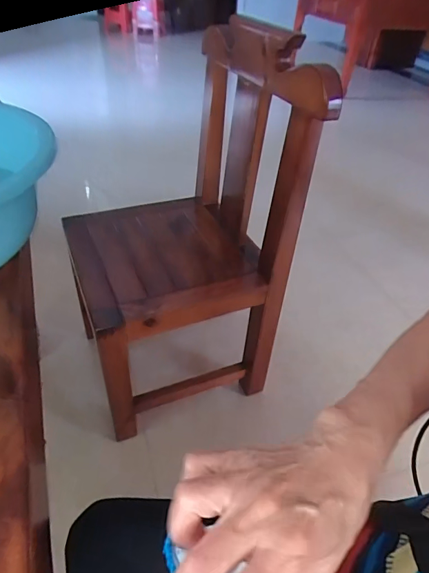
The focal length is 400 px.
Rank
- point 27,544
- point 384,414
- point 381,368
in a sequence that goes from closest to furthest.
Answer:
point 27,544
point 384,414
point 381,368

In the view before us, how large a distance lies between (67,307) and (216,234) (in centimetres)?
60.5

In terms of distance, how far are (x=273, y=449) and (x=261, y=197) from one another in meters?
0.910

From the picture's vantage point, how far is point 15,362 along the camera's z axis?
0.332 m

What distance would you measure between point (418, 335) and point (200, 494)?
0.234 metres

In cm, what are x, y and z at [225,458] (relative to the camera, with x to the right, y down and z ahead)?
(0.6, 10.4, 24.2)

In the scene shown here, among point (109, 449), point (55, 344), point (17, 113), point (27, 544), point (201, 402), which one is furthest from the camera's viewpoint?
point (55, 344)

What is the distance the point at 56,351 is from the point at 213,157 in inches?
31.59

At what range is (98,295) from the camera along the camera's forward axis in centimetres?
82.6

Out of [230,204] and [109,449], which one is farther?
[230,204]

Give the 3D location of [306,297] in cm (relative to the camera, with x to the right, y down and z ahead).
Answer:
(42.9, 5.3, 186.7)

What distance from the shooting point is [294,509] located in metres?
0.213

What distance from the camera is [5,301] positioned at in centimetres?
38.4

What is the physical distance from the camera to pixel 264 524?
20.8 centimetres

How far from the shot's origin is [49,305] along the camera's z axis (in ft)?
4.367

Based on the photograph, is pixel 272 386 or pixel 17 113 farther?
pixel 272 386

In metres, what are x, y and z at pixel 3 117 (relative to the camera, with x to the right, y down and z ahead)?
(-0.250, -0.201, 0.476)

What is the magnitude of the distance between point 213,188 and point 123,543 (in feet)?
2.877

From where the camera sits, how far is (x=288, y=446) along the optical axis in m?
0.255

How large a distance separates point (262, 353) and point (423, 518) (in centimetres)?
79.9

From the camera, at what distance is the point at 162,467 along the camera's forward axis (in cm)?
103.9

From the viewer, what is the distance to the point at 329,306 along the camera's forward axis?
1947 millimetres

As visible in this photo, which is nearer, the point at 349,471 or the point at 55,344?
the point at 349,471
